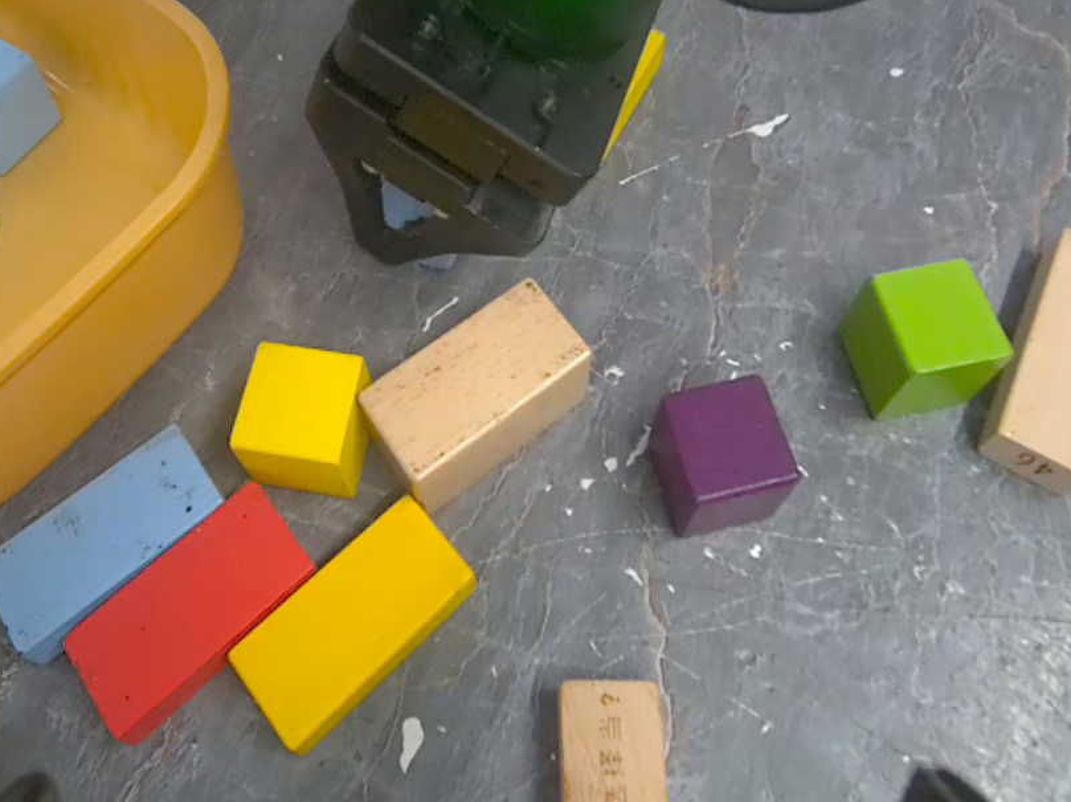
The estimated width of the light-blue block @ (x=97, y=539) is 2.7 cm.
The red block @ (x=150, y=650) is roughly 3.0 cm across.
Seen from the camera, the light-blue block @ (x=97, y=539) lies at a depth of 23.9 cm.
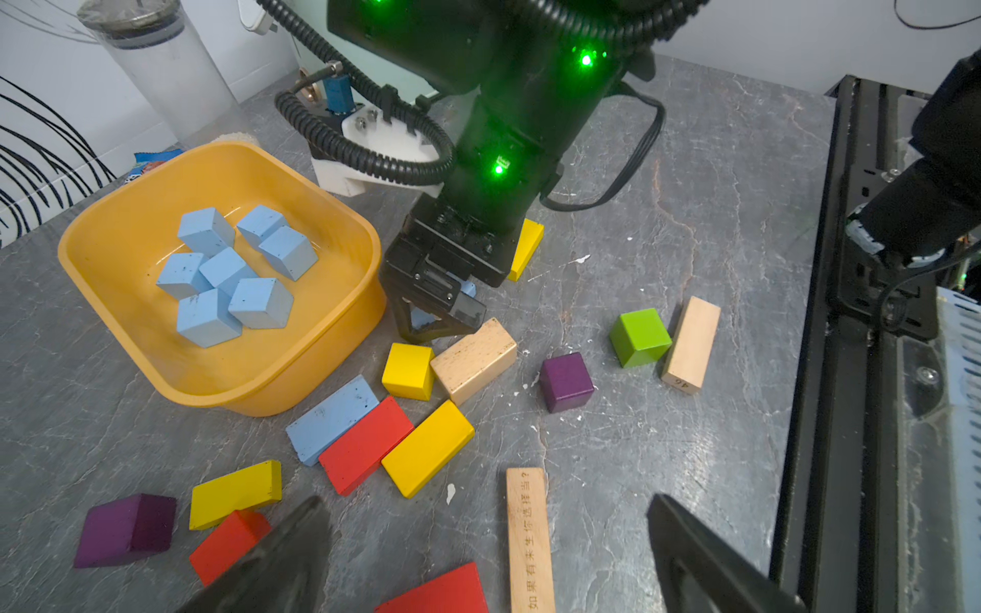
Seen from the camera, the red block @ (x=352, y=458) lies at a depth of 23.0 cm.
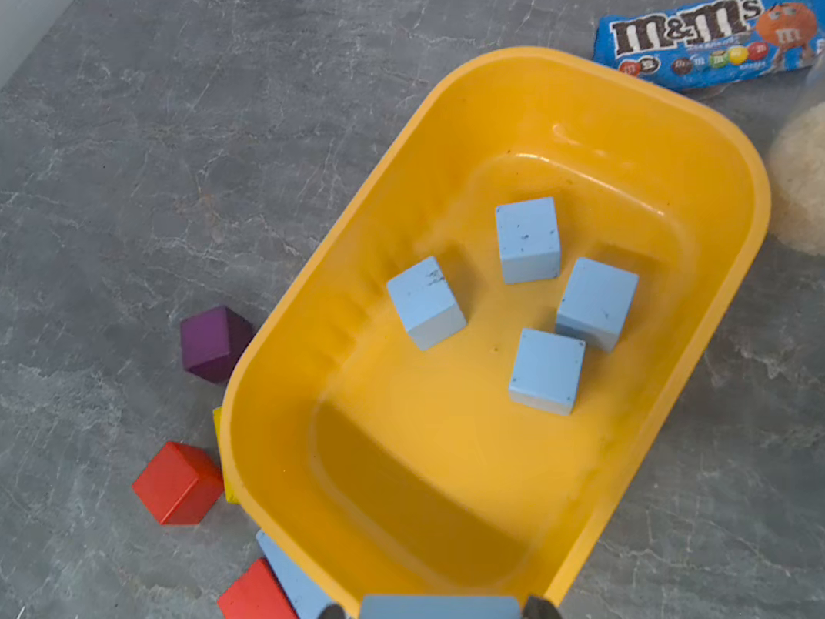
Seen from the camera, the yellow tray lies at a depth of 26.4 cm.
